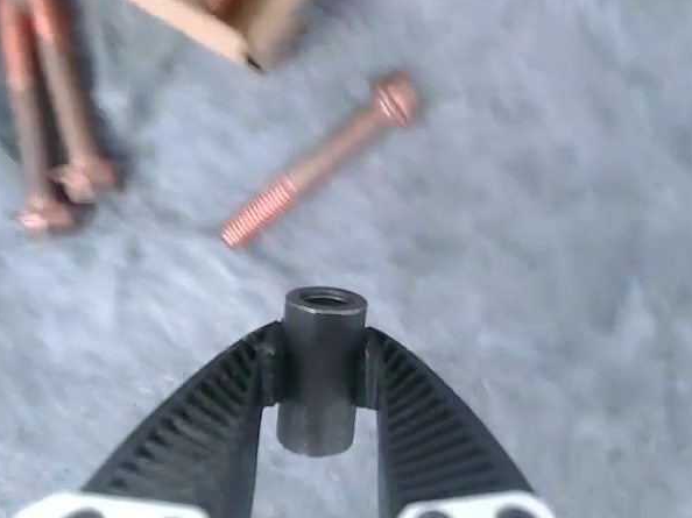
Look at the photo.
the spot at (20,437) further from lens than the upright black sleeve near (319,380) Yep.
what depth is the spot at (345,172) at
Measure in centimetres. 16.9 centimetres.
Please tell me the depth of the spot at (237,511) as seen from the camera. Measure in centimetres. 8.0 centimetres.
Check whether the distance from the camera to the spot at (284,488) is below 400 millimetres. Yep.
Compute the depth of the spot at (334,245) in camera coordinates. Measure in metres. 0.173 metres.
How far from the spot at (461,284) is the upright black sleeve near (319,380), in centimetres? 7.8 centimetres.
